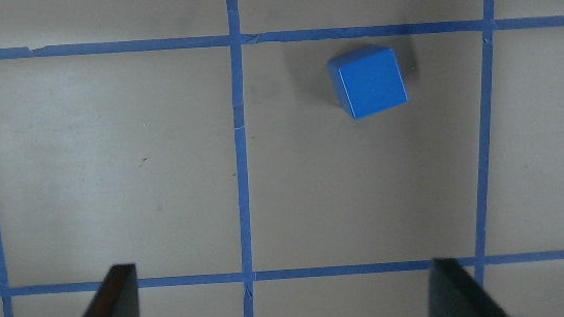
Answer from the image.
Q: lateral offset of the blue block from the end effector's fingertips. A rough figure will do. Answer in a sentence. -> The side-to-side move that centers the gripper on the blue block is 9 centimeters to the right.
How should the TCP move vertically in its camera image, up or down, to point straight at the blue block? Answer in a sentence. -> In the wrist camera image, pointing straight at the blue block requires the gripper to move up.
